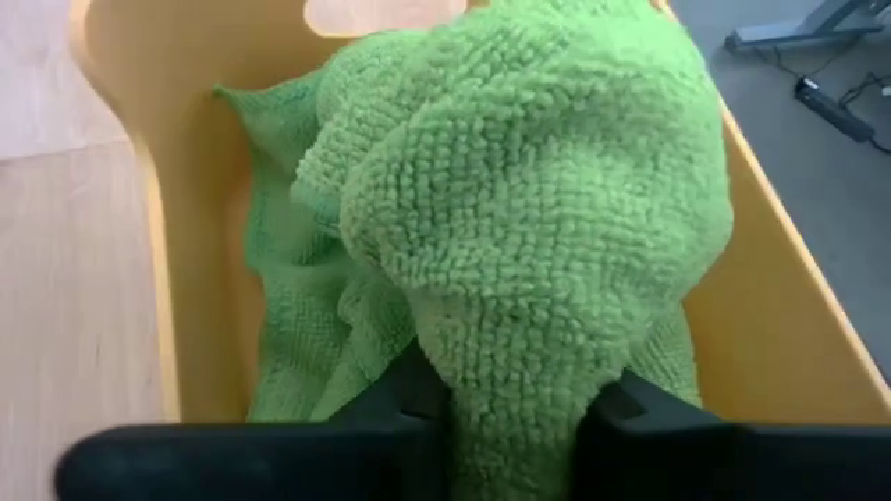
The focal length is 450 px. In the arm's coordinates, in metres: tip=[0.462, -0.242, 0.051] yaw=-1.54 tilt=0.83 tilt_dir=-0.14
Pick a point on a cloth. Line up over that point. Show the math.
Cloth: pixel (490, 216)
Going straight down, the gripper lands at: (492, 328)
Gap right in the image ≈ -0.011 m
Gap up in the image ≈ 0.006 m
Image right, in the arm's axes = (cos(yaw), sin(yaw)) = (cos(-1.54), sin(-1.54)) = (0.031, -1.000)
Image up, in the arm's axes = (-sin(yaw), cos(yaw)) = (1.000, 0.031)
Move = gap right * image right + gap up * image up = -0.011 * (0.031, -1.000) + 0.006 * (1.000, 0.031) = (0.006, 0.011) m
Goal = tip + move = (0.462, -0.242) + (0.006, 0.011) = (0.468, -0.231) m
Distance to move = sqrt(0.006^2 + 0.011^2) = 0.013 m
Lined up already (within 0.02 m)? 0.013 < 0.02, so yes
